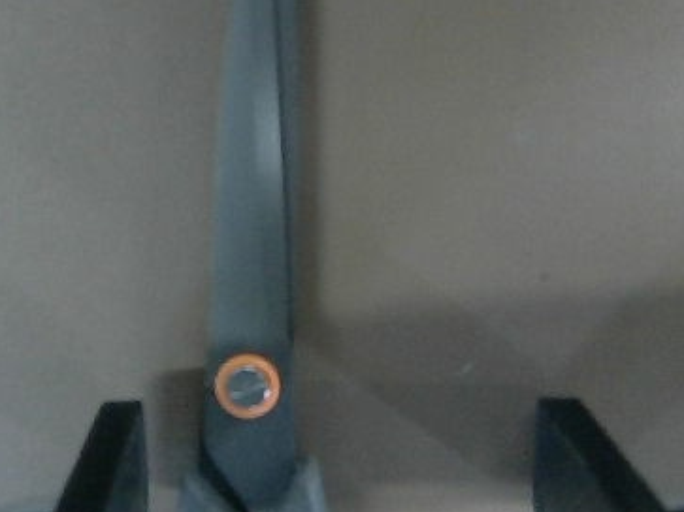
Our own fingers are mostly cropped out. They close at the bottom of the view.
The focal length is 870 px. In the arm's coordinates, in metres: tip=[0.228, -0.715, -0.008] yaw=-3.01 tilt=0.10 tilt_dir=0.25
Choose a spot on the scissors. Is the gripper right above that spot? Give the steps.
Scissors: pixel (260, 172)
Going straight down, the gripper lands at: (336, 507)
Gap right in the image ≈ -0.013 m
Gap up in the image ≈ 0.063 m
Image right, in the arm's axes = (cos(yaw), sin(yaw)) = (cos(-3.01), sin(-3.01)) = (-0.991, -0.131)
Image up, in the arm's axes = (-sin(yaw), cos(yaw)) = (0.131, -0.991)
Move = gap right × image right + gap up × image up = -0.013 × (-0.991, -0.131) + 0.063 × (0.131, -0.991) = (0.021, -0.061) m
Goal = tip + move = (0.228, -0.715) + (0.021, -0.061) = (0.249, -0.776) m
Length of the move = √(0.021² + (-0.061)²) = 0.065 m
Lined up (within 0.02 m)? 0.065 ≥ 0.02, so no
